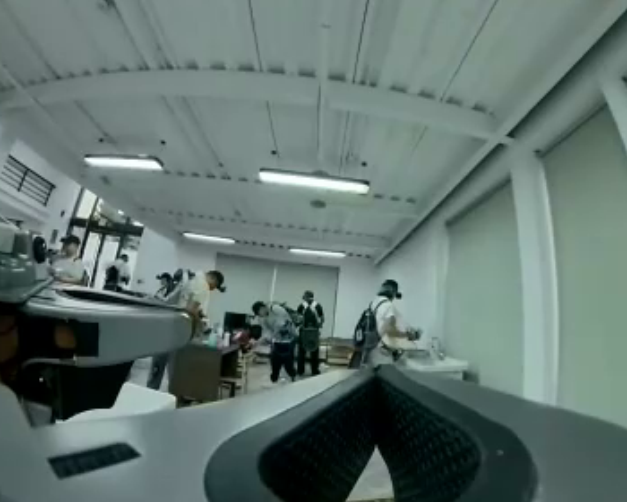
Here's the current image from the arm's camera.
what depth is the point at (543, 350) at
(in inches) 50.8
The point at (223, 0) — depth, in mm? 1348
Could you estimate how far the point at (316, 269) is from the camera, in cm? 475.4
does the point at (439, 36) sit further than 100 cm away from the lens yes
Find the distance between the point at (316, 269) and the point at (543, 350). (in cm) 374.6
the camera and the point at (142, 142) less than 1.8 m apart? no
